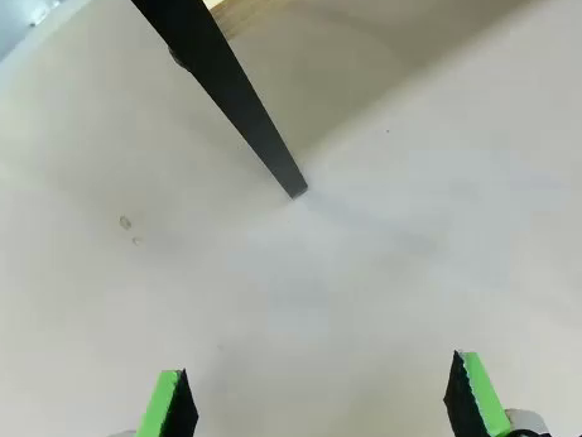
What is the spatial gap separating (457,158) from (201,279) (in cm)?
15.3

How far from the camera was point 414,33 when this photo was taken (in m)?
0.248

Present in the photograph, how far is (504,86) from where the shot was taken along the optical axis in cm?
23.6

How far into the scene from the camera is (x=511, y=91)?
23.5cm

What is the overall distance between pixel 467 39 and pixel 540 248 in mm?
127

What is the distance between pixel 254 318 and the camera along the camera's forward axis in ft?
0.774

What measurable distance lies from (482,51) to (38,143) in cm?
28.5

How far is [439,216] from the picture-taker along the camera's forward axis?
0.230 meters

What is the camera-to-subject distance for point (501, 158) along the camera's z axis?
230 mm

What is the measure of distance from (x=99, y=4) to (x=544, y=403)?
38.0 cm

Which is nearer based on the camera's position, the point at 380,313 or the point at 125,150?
the point at 380,313

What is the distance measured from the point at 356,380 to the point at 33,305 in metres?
0.202

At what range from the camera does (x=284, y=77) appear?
254 millimetres

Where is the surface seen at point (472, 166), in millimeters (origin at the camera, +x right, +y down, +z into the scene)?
(98, -29, 232)

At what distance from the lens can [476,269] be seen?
0.224 m

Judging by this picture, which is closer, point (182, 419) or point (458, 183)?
point (182, 419)

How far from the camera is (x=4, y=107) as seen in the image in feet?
0.919

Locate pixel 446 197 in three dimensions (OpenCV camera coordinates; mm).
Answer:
(82, -11, 232)

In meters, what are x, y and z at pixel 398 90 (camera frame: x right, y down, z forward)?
(0.060, -0.072, 0.244)

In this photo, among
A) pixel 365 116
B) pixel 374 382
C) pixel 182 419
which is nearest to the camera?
pixel 182 419

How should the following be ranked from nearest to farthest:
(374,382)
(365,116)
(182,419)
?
1. (182,419)
2. (374,382)
3. (365,116)

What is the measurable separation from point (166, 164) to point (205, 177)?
0.084ft

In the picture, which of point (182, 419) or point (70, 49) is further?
point (70, 49)
